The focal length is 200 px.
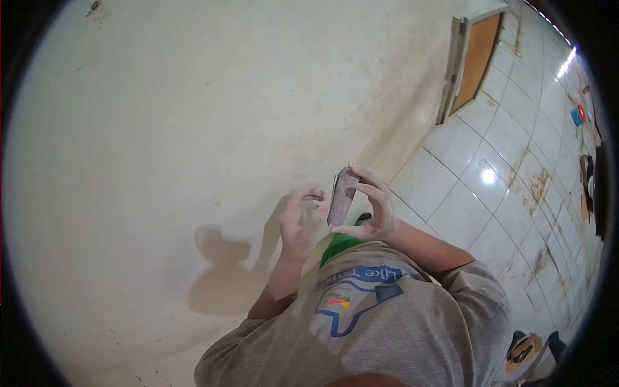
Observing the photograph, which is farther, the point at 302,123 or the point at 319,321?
the point at 302,123

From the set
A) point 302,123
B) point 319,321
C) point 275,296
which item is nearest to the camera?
point 319,321

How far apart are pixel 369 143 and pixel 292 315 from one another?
469mm

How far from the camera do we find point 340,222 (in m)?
0.332

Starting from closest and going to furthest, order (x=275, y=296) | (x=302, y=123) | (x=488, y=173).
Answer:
(x=302, y=123), (x=275, y=296), (x=488, y=173)

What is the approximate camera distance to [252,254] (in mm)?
513

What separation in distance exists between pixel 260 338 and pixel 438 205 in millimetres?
1270

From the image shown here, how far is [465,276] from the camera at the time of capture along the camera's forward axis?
0.231m

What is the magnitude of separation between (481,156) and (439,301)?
127.1cm

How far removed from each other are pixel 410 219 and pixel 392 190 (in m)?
0.230

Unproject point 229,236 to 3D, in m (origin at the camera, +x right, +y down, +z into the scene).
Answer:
(-0.157, 0.094, 0.374)

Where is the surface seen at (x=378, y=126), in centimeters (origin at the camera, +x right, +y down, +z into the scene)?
(19.9, -17.8, 50.5)

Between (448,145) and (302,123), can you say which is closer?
(302,123)

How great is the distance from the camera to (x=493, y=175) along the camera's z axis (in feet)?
2.928

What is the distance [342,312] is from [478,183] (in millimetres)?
1279

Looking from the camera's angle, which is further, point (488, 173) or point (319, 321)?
point (488, 173)

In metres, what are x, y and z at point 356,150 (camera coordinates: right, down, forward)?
(0.131, -0.105, 0.506)

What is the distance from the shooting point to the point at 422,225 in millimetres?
1116

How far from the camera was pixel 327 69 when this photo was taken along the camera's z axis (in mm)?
245

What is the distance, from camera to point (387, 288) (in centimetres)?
30.7

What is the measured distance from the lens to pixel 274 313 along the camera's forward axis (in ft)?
1.144

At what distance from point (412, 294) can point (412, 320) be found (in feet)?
0.202

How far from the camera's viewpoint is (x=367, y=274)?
35.7 centimetres
